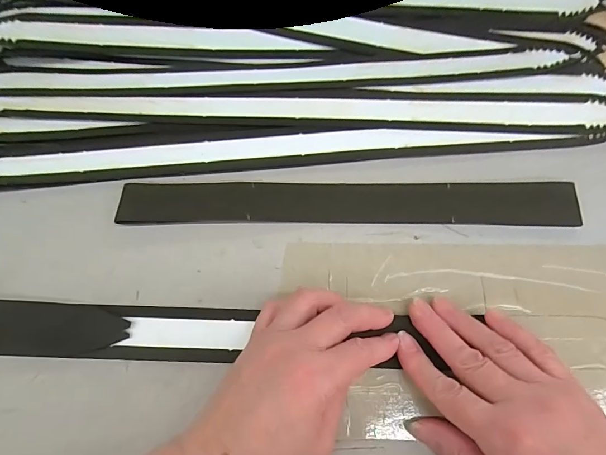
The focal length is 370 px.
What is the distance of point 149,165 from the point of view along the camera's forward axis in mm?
306

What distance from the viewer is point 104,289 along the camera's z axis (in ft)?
0.872

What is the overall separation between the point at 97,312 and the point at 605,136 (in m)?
0.433

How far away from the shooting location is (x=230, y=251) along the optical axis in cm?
27.7

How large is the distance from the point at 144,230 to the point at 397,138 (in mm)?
216

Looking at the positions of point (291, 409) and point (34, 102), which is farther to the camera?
point (34, 102)

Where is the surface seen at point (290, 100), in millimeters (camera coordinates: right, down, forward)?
(-11, -111, 327)

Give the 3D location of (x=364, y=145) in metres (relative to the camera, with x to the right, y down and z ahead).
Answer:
(0.053, -0.070, 0.315)

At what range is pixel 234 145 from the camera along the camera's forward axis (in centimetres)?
31.4

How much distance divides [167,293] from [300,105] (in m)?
0.189

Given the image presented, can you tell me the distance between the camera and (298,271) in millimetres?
273

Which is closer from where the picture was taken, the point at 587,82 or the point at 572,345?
the point at 572,345

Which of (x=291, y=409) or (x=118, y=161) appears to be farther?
(x=118, y=161)

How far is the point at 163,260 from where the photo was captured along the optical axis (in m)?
0.272

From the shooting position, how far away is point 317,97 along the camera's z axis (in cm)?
32.8

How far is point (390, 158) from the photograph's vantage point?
314 millimetres

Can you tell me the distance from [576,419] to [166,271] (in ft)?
0.863

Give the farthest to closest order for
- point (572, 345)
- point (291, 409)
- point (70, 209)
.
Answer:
1. point (70, 209)
2. point (572, 345)
3. point (291, 409)

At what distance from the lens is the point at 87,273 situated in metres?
0.268

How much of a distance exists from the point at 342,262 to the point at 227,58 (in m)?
0.228

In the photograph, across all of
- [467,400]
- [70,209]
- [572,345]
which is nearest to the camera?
[467,400]

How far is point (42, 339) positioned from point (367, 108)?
300 mm

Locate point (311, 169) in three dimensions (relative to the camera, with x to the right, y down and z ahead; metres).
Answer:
(0.008, -0.048, 0.311)
